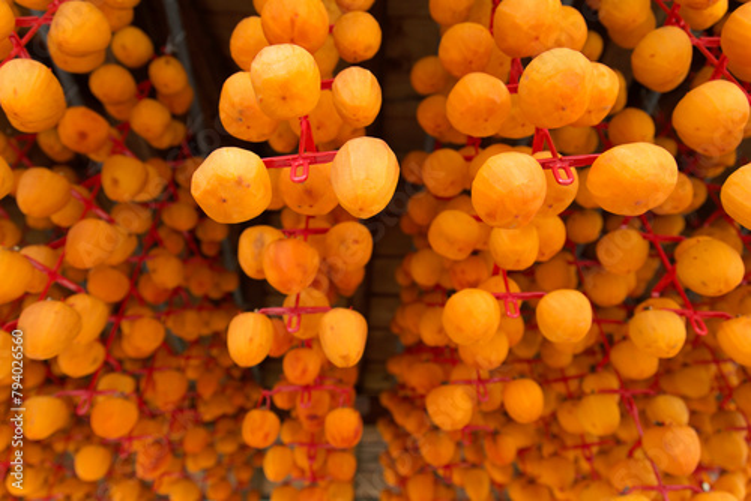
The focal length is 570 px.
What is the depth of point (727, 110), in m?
0.513
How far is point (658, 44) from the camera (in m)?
0.594
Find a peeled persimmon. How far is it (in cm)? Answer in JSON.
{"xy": [633, 179], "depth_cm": 44.0}
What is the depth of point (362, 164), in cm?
42.8
